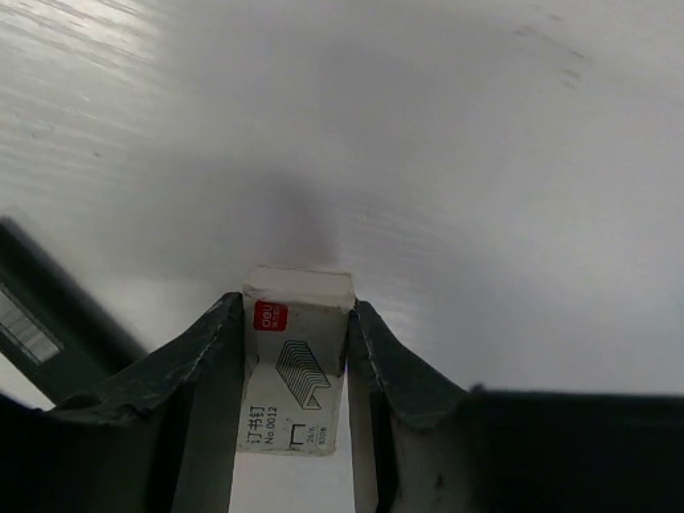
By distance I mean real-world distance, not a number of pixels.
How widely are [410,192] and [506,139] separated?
34 millimetres

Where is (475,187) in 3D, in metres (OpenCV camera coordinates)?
(0.042, -0.022, 0.167)

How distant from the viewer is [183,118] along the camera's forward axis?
139mm

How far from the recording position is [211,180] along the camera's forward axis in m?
0.147

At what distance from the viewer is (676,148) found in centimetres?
17.9

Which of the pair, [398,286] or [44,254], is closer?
[44,254]

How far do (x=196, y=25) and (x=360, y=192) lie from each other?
6.5 centimetres

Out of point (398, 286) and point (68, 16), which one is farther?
point (398, 286)

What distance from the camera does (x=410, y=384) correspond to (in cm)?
8.3

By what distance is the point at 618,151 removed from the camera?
175mm

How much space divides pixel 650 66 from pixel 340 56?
0.328 ft

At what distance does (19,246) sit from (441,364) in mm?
141

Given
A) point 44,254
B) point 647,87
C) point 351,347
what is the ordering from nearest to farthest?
point 351,347 < point 44,254 < point 647,87

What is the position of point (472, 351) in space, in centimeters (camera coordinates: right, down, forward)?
(4.7, 3.4, 19.1)

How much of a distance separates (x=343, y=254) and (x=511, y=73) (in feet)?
0.243

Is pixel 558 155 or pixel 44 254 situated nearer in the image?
pixel 44 254

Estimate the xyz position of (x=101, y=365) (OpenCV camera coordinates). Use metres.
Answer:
(-0.069, 0.031, 0.145)

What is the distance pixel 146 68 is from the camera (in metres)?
0.132

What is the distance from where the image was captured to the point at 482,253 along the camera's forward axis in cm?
17.7

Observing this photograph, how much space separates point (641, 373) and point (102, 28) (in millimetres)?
228

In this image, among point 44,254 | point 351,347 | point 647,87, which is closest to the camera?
point 351,347

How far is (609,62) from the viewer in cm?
16.2

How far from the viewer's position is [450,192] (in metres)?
0.166
